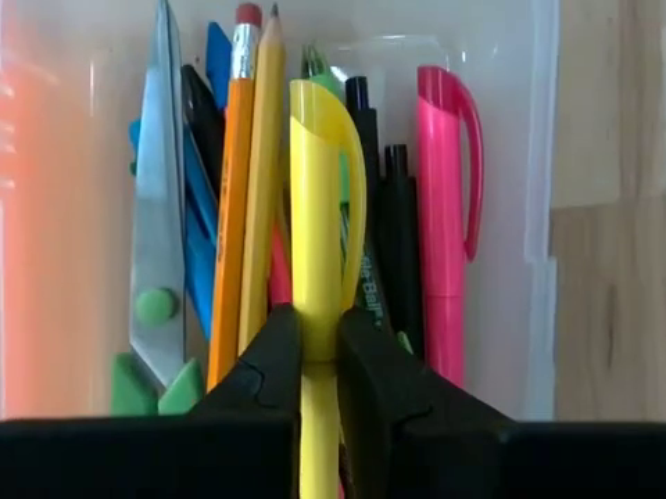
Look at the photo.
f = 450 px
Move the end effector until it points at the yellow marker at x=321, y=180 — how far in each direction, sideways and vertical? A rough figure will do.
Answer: Left: 0 cm, then up: 4 cm.
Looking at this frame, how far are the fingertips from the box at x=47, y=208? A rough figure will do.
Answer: About 9 cm.
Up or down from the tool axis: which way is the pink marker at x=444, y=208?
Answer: Up.
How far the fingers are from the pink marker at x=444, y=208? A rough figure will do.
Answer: About 4 cm.
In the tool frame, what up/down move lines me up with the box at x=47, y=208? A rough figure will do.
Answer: Up: 2 cm.
